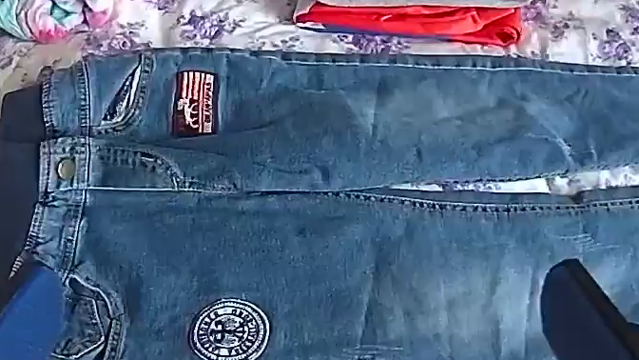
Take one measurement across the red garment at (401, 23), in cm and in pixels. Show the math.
Real size ≈ 22.4 cm
Endpoints: (297, 21), (522, 27)
Size in pixels = sqrt((522 - 297)^2 + (27 - 21)^2) = 225 px
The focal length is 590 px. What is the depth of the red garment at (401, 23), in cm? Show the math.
Distance from the camera = focal length * real size / size in pixels = 590 * 22.4 / 225 = 58.7 cm
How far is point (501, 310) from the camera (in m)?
0.38
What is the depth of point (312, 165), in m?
0.43
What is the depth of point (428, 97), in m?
0.49
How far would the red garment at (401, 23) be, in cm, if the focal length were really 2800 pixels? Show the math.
Distance from the camera = focal length * real size / size in pixels = 2800 * 22.4 / 225 = 278.8 cm
